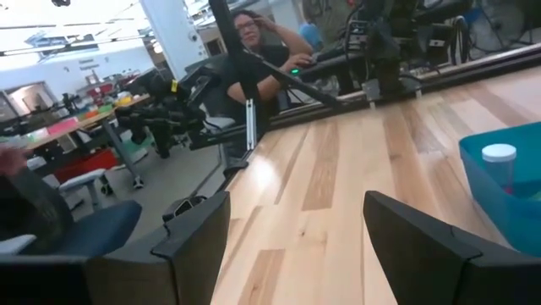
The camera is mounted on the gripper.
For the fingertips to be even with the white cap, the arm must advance 6.2 inches.
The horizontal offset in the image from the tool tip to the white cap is 8.4 inches right.
